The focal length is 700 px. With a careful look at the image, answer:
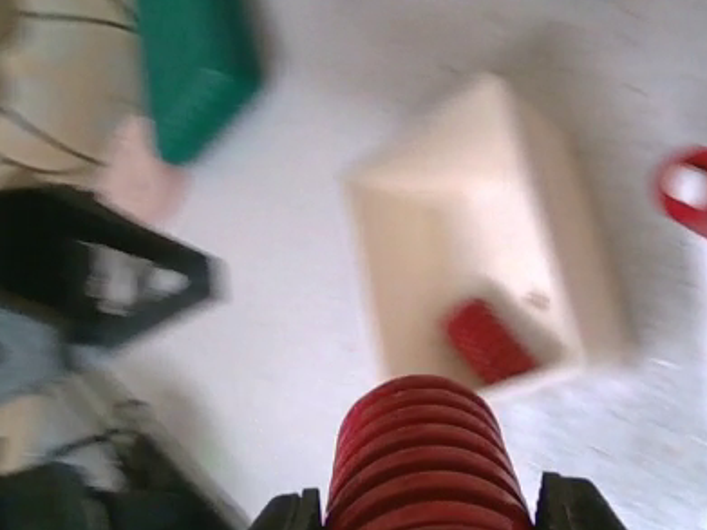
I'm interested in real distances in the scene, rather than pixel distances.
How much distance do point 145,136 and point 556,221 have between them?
0.438 meters

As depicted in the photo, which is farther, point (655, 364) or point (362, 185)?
point (362, 185)

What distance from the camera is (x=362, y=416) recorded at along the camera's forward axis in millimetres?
116

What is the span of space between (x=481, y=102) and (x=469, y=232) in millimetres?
93

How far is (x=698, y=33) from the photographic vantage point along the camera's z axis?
327 millimetres

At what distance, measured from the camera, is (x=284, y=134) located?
1.811 feet

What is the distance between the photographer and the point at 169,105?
0.592 meters

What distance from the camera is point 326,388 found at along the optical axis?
0.476 metres

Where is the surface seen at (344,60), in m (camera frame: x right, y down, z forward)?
(-0.006, -0.148, 0.515)

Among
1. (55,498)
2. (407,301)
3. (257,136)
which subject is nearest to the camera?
(407,301)

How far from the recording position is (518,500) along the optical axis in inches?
3.68

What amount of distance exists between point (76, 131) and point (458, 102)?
519 millimetres

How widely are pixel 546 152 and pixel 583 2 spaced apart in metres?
0.101

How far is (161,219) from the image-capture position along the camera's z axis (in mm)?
663

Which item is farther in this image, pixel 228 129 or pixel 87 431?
pixel 87 431

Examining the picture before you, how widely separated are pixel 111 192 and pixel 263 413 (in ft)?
0.957

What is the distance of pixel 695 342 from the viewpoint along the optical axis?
1.008 feet

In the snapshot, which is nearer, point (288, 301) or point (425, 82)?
point (425, 82)

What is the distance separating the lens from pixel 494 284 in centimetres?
38.8

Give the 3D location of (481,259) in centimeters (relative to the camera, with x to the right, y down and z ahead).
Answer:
(7.4, -0.3, 39.8)

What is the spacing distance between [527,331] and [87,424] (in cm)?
51.1

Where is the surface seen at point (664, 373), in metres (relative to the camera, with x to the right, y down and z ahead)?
(0.145, 0.051, 0.316)

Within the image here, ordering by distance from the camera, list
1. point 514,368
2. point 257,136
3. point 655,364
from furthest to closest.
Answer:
point 257,136
point 514,368
point 655,364
